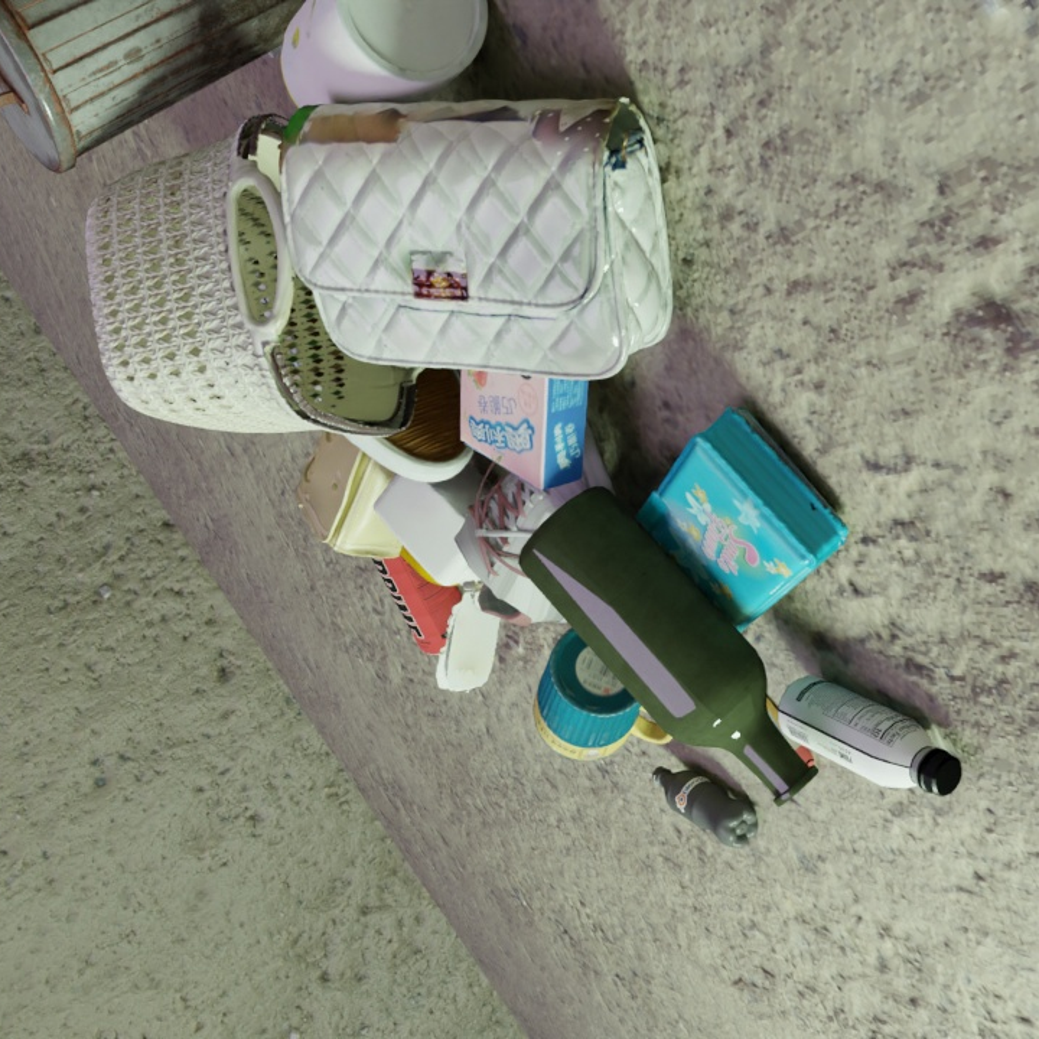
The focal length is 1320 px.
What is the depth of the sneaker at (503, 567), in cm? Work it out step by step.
Edges: (589, 437), (526, 625)
True span across the line of sight ≈ 13.3 cm
Apparent span = √((589 - 526)² + (625 - 437)²) = 198 px
Distance from the camera = focal length × true span / apparent span = 1320 × 13.3 / 198 = 88.7 cm
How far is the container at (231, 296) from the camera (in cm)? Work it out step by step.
Edges: (104, 372), (415, 372)
True span across the line of sight ≈ 19.5 cm
Apparent span = 415 - 104 = 311 px
Distance from the camera = focal length × true span / apparent span = 1320 × 19.5 / 311 = 82.8 cm
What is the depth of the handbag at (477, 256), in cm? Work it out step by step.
Edges: (287, 238), (669, 238)
True span across the line of sight ≈ 19.2 cm
Apparent span = 669 - 287 = 382 px
Distance from the camera = focal length × true span / apparent span = 1320 × 19.2 / 382 = 66.3 cm
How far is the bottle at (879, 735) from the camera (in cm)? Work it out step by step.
Edges: (780, 695), (960, 781)
True span across the line of sight ≈ 11.3 cm
Apparent span = √((960 - 780)² + (781 - 695)²) = 199 px
Distance from the camera = focal length × true span / apparent span = 1320 × 11.3 / 199 = 75.0 cm
